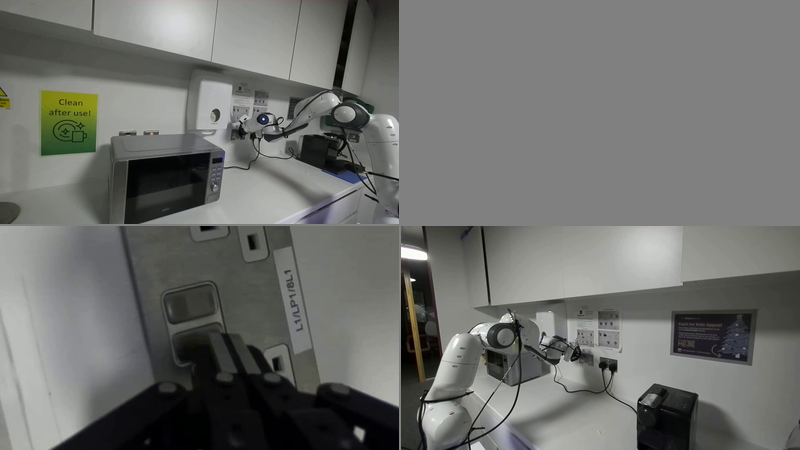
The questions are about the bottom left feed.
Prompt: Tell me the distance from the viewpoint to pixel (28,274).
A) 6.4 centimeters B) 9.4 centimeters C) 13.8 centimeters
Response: C

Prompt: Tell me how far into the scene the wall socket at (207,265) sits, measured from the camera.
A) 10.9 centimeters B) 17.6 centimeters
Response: B

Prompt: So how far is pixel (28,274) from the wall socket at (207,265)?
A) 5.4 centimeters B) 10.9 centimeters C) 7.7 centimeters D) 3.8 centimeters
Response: C

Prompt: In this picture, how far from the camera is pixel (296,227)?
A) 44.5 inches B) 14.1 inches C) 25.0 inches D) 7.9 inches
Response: D

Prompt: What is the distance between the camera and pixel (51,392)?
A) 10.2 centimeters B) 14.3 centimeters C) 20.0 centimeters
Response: B

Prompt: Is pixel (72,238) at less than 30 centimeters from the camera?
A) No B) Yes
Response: B

